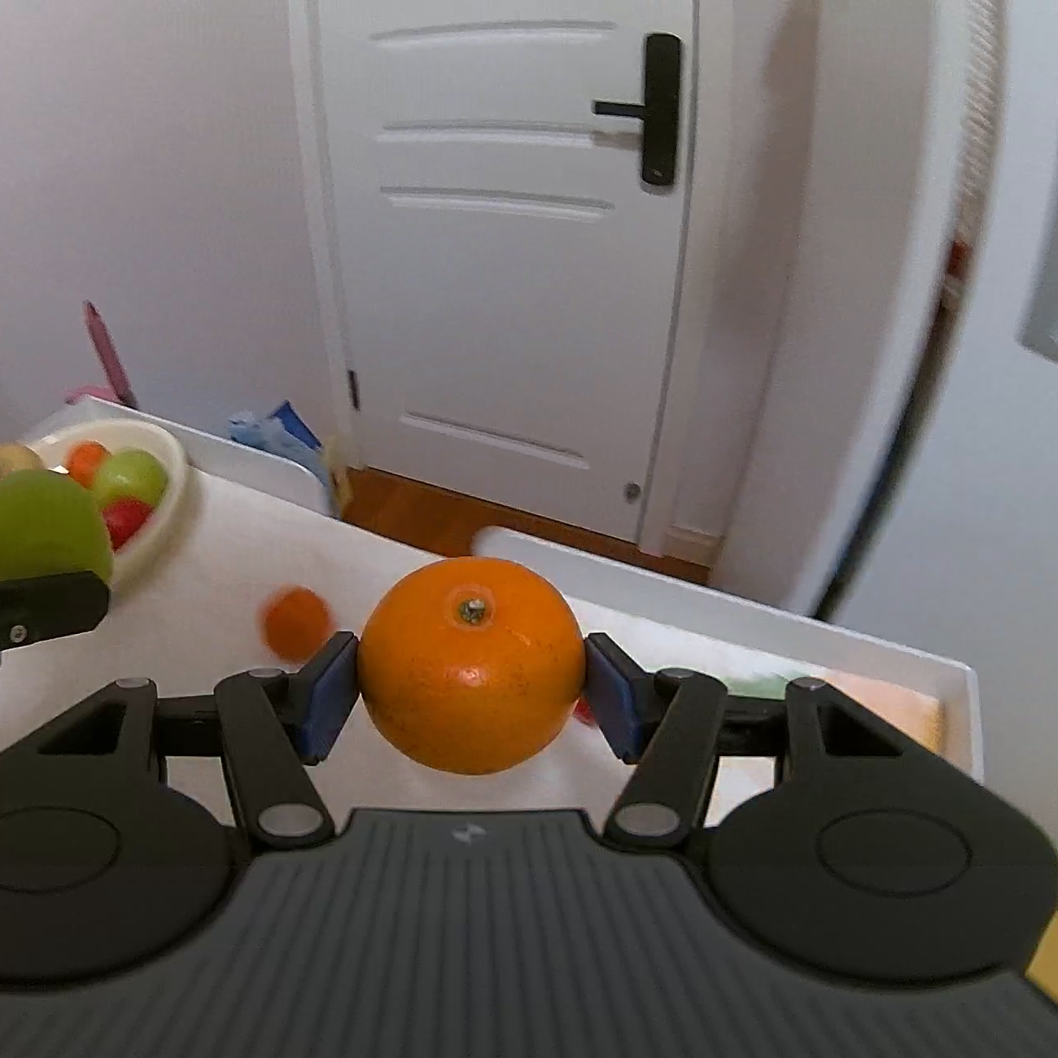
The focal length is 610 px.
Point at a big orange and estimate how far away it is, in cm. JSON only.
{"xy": [469, 652], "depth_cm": 11.8}
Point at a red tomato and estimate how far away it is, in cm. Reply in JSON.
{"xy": [125, 516], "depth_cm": 31.6}
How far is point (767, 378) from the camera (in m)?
1.024
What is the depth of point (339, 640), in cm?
13.1
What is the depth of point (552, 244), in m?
1.068
